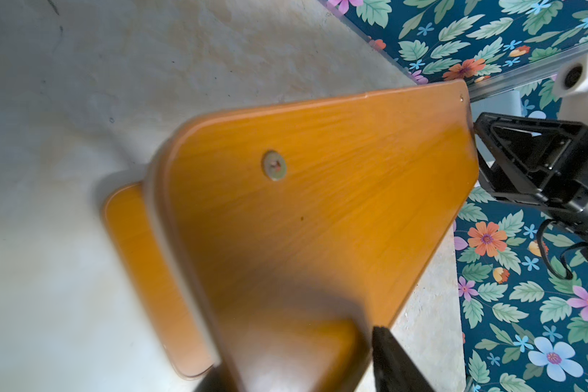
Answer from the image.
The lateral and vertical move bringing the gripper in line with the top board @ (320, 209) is 0 inches to the right and 2 inches up.
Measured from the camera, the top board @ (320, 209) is 3 inches away.
